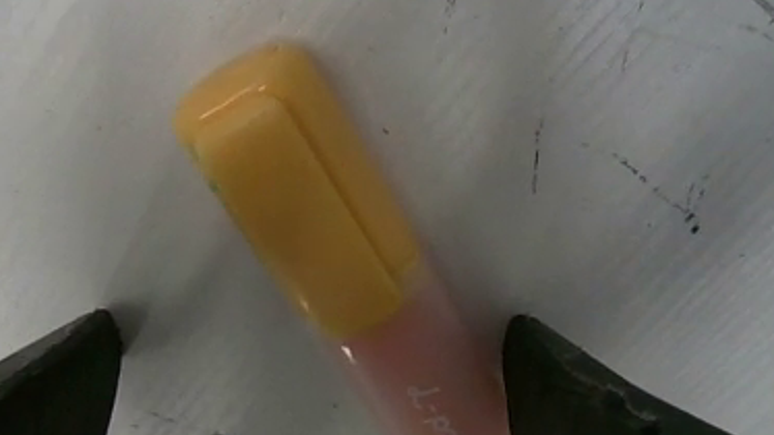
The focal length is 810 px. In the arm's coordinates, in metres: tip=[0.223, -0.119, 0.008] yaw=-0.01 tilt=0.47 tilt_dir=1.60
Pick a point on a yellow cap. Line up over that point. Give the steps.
Yellow cap: at (265, 129)
Where the gripper would land: (308, 334)
Error right in the picture ≈ -0.004 m
Error up in the picture ≈ 0.044 m
Picture right, in the arm's axes = (cos(yaw), sin(yaw)) = (cos(-0.01), sin(-0.01)) = (1.000, -0.010)
Picture up, in the arm's axes = (-sin(yaw), cos(yaw)) = (0.010, 1.000)
Move = error right · picture right + error up · picture up = -0.004 · (1.000, -0.010) + 0.044 · (0.010, 1.000) = (-0.004, 0.044) m
Goal = tip + move = (0.223, -0.119) + (-0.004, 0.044) = (0.219, -0.075) m
Distance to move = √((-0.004)² + 0.044²) = 0.044 m
Lined up before the move (within 0.02 m)? 0.044 ≥ 0.02, so no
